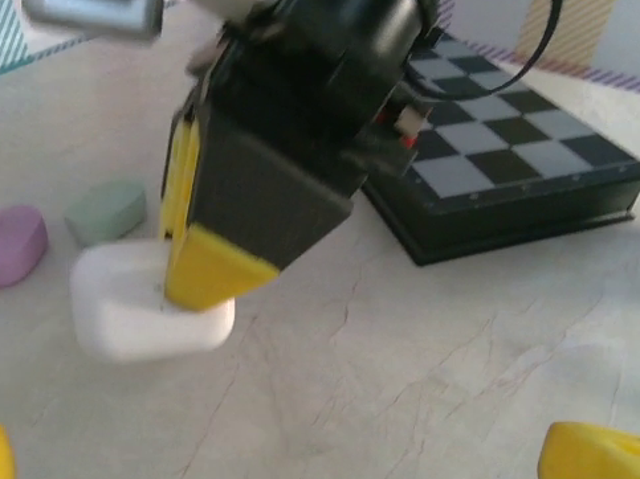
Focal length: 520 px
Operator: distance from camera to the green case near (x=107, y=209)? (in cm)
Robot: 33.2 centimeters.
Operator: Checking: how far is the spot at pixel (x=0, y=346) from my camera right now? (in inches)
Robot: 10.7 inches.
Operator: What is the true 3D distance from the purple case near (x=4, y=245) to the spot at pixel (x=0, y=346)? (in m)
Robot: 0.063 meters.
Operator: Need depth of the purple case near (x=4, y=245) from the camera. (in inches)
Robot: 11.8 inches.
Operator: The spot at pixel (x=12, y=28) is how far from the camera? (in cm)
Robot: 56.6 centimeters.
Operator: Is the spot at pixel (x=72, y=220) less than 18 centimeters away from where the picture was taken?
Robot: No.
